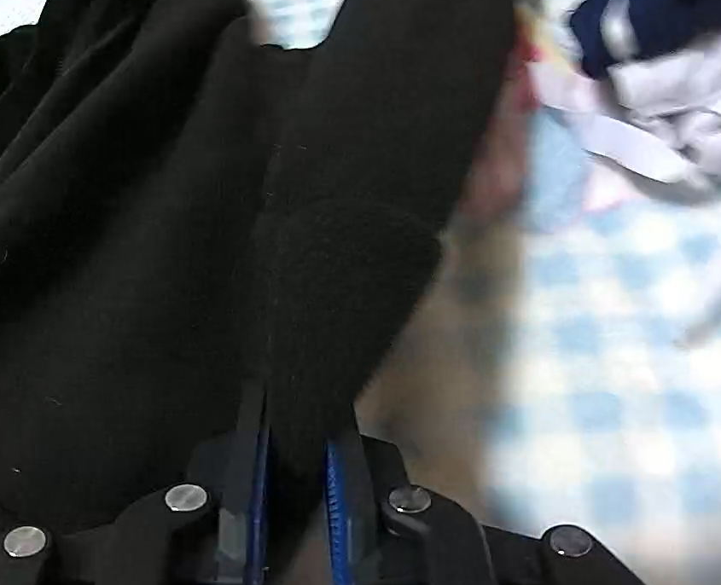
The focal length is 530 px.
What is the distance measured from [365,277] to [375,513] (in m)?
0.060

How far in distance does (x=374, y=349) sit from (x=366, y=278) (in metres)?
0.018

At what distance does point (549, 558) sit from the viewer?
0.221 feet

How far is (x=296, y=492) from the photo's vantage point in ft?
0.337

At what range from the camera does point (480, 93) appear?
153mm

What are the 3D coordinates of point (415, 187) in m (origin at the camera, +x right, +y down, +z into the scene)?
(0.015, -0.028, 0.139)

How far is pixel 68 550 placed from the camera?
0.063 metres

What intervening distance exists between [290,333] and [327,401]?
0.018 metres

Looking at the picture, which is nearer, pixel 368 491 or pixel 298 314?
pixel 368 491

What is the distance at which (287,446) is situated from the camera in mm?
103

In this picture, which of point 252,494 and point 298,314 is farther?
point 298,314

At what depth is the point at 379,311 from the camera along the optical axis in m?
0.119

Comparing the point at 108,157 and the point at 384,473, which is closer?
the point at 384,473

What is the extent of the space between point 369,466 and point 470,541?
0.087ft

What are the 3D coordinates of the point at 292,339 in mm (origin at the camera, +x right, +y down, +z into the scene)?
(-15, 11, 115)

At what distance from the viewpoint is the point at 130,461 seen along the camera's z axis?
0.134 m

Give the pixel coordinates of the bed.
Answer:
[679,348]

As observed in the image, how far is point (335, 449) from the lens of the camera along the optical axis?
9.6 cm
